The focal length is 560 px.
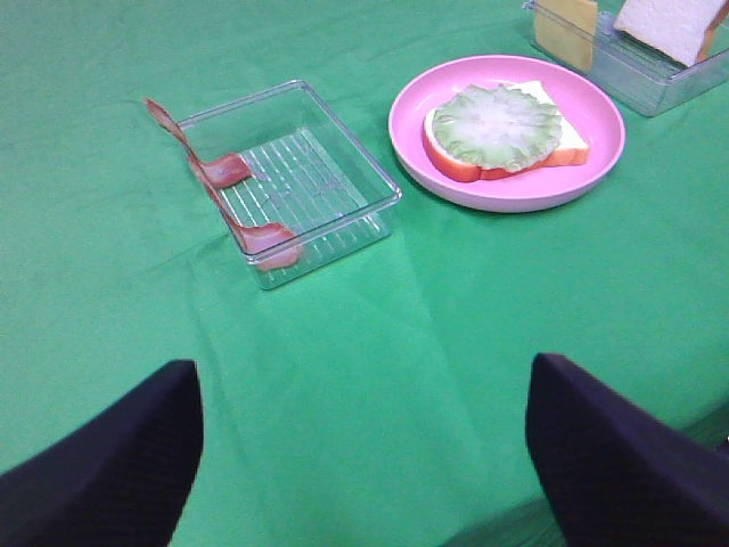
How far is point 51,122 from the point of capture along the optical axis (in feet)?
1.994

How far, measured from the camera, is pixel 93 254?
481mm

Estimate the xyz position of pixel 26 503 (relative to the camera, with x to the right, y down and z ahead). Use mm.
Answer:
(-40, 31, 68)

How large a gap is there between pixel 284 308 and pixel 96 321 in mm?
145

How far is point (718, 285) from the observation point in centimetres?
42.8

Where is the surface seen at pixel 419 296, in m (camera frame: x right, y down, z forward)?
(0.045, 0.037, 0.434)

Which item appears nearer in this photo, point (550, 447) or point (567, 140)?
point (550, 447)

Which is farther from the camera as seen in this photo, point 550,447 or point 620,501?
point 550,447

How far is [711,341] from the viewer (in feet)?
1.309

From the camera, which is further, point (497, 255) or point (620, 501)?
point (497, 255)

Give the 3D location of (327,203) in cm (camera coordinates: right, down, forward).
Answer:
(-3.1, -4.1, 50.5)

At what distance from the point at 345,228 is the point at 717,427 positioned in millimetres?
313

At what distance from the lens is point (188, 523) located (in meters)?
0.338

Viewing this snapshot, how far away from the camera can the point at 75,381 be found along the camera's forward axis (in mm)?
404

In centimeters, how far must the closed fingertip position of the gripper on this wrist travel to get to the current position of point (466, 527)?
25.7

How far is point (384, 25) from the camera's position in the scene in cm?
70.4

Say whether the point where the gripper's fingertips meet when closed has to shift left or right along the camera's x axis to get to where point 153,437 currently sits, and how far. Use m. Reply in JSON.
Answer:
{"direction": "left", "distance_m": 0.035}

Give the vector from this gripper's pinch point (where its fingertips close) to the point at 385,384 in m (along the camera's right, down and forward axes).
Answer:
(0.016, 0.062, 0.268)

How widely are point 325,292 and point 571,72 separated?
0.337m

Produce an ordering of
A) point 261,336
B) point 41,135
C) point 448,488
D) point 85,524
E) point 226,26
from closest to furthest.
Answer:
point 85,524 → point 448,488 → point 261,336 → point 41,135 → point 226,26

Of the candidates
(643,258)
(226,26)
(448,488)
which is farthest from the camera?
(226,26)

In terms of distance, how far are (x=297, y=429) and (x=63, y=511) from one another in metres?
0.317

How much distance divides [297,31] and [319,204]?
310 mm

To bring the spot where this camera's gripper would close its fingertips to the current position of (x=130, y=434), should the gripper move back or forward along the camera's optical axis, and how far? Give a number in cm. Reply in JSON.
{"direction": "back", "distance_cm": 3.4}

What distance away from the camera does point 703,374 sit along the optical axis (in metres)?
0.387

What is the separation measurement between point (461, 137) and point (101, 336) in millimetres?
343

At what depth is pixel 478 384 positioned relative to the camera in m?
0.385
